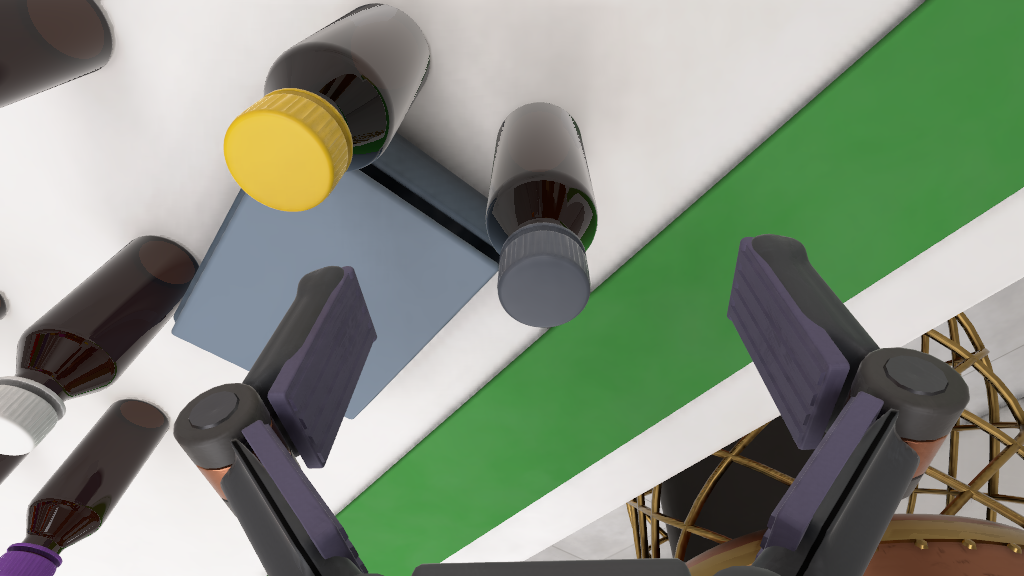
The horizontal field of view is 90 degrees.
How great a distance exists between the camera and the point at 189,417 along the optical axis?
9.4 centimetres

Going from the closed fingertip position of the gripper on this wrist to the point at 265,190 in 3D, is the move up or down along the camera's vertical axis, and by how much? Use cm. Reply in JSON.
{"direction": "up", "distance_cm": 2.0}

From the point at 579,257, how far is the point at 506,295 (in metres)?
0.019

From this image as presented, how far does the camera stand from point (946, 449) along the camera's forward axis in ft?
4.349

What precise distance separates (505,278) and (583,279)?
18 mm

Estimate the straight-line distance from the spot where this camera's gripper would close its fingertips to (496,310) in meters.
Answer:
0.112

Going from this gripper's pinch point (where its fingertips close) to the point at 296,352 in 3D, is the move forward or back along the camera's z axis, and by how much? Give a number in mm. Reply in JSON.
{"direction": "back", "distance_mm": 29}

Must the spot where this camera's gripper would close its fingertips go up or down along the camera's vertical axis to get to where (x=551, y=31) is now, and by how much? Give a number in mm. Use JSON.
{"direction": "up", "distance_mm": 86}

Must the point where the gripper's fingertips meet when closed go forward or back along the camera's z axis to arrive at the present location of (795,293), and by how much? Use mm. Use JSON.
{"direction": "back", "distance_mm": 31}

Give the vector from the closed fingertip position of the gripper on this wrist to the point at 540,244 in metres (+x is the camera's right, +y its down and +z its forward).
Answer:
(-0.002, -0.010, -0.019)

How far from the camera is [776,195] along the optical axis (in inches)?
7.92

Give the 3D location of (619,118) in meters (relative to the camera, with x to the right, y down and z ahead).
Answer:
(0.040, -0.062, 0.190)

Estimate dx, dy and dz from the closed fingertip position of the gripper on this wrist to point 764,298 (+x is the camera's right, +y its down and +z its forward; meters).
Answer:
(0.046, 0.002, -0.024)

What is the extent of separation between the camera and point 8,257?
0.236 meters

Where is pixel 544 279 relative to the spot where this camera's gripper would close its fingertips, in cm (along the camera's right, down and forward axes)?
(-0.1, -0.2, -1.8)

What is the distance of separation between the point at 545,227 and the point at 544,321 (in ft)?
0.074

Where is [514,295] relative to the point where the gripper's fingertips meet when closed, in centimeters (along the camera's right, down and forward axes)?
(-0.8, 0.2, -1.5)

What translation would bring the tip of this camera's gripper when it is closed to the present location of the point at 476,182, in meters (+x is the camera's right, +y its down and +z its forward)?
(-0.023, -0.042, 0.071)

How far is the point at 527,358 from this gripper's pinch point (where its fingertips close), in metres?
0.126

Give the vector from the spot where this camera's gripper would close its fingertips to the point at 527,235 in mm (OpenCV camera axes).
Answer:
(-5, -13, -14)
